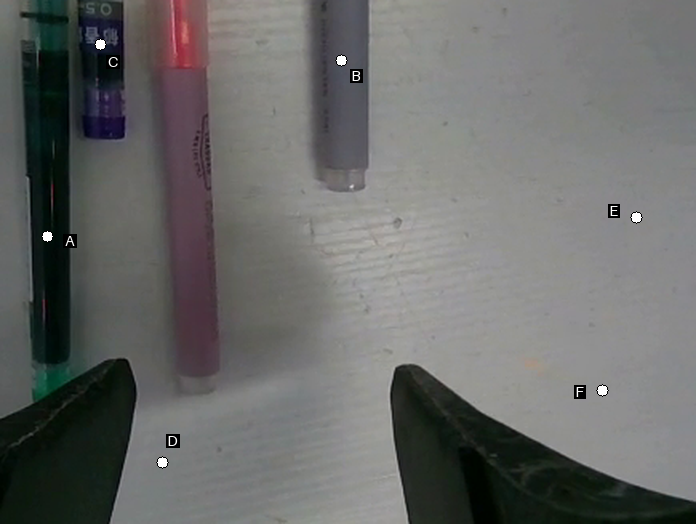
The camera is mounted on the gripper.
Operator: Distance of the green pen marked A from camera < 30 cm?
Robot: yes
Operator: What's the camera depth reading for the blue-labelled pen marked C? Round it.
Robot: 13 cm
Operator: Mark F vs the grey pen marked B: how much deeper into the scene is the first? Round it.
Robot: 7 cm
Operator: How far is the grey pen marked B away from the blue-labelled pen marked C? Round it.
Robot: 5 cm
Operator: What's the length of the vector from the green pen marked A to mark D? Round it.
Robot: 7 cm
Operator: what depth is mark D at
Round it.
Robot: 17 cm
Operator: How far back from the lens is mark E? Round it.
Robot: 20 cm
